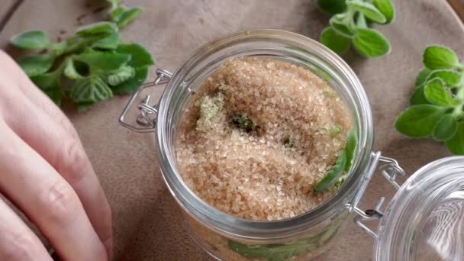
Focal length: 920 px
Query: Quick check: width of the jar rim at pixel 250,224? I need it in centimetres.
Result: 9
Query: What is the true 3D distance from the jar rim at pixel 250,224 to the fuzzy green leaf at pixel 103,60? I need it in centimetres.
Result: 14
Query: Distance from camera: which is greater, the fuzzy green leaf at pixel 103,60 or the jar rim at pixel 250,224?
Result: fuzzy green leaf
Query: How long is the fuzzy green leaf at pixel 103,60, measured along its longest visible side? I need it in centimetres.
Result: 3
